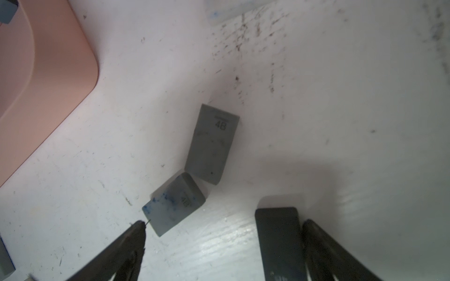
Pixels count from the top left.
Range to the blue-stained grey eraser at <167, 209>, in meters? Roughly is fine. 0.11 metres
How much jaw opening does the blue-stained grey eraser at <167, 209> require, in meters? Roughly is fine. 0.02 metres
